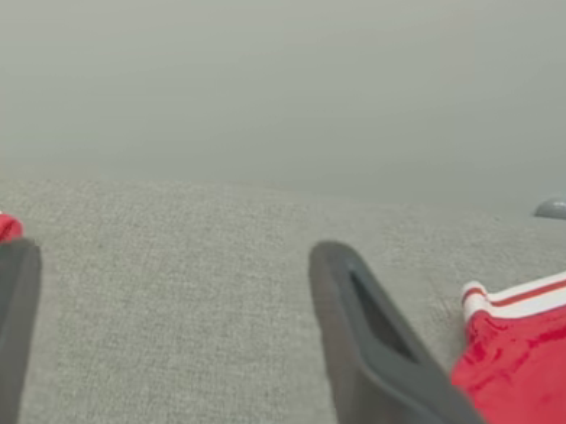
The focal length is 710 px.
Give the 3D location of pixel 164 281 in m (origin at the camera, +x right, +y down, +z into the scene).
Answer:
(-0.053, 0.032, 0.310)

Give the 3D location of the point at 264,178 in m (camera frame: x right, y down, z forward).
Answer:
(-0.021, -0.031, 0.713)

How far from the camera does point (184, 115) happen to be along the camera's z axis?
2.255ft

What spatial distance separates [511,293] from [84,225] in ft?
0.656

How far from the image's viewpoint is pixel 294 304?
30.7 cm

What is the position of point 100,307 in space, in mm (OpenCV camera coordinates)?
(-76, 41, 289)

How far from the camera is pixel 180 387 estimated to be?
0.252m

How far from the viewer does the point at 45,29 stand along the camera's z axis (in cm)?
64.7

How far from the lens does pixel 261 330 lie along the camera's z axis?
0.287 metres

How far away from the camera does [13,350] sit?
8.5 cm

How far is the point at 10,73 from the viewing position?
67.0cm

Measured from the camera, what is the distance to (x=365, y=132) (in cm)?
68.9

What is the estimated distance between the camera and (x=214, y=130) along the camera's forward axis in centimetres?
69.4

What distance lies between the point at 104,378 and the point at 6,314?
0.177 metres
